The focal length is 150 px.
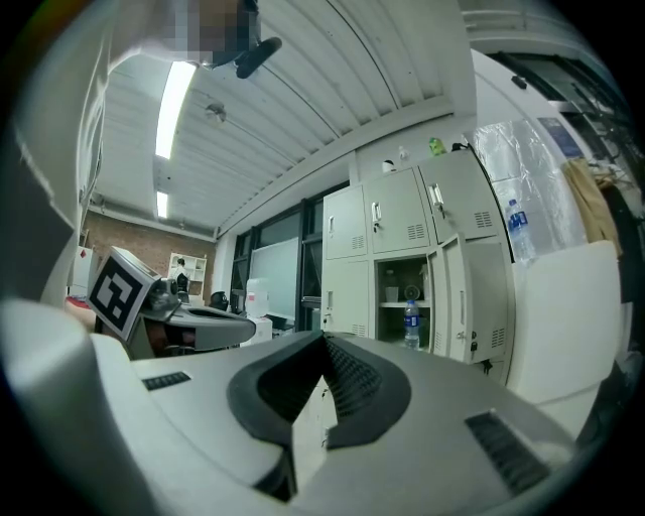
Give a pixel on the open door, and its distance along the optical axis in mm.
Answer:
[456, 300], 356 mm

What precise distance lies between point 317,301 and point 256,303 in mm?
707

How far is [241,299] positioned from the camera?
330.1 cm

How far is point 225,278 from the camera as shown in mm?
3396

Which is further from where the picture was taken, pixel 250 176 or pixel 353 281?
pixel 250 176

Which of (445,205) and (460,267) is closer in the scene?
(460,267)

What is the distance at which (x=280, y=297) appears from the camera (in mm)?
2298

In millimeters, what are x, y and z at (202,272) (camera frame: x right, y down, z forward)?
(-3372, 439, 3609)

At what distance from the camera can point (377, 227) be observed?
2.377 ft

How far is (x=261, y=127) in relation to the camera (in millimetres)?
1306

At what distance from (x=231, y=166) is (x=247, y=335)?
247.6 centimetres

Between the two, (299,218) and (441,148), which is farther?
(299,218)

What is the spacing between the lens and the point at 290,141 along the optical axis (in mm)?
1549

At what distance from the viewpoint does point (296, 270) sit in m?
1.981

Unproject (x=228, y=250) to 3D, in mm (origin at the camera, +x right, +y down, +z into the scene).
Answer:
(-2402, -165, 3522)

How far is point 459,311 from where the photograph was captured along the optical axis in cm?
33.1

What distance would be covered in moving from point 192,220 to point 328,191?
3639mm

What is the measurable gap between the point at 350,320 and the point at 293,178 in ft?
6.354
